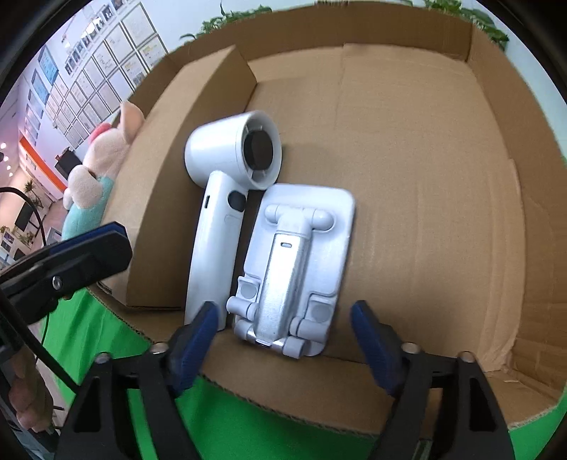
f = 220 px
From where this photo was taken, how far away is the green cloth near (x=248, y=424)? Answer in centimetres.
12.4 cm
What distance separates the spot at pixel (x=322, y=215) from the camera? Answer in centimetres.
14.4 cm
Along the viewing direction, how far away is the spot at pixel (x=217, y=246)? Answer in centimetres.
15.4 cm
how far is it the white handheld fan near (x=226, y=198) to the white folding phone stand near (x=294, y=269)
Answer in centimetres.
7.2 cm
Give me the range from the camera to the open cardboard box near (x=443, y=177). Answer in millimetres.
135 mm
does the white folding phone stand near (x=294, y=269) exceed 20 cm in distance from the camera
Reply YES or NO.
NO
